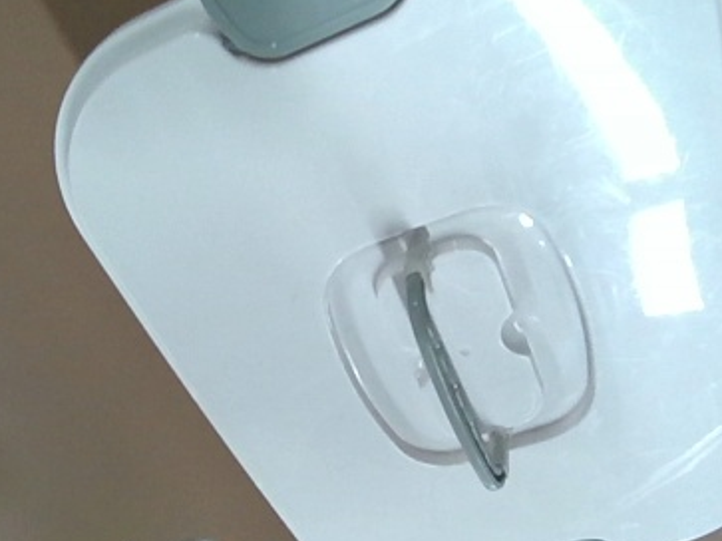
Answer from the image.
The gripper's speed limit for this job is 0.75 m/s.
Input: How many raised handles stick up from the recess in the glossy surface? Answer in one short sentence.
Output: There is one raised handle.
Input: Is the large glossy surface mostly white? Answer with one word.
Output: Yes
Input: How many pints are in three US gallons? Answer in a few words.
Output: 24 US pints
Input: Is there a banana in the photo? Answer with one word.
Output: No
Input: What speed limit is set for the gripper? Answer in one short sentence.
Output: The gripper's speed limit is 0.75 m/s.
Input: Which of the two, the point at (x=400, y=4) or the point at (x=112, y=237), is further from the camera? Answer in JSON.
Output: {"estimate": "point at (x=112, y=237)"}
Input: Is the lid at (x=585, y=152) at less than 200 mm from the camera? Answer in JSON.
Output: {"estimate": false}
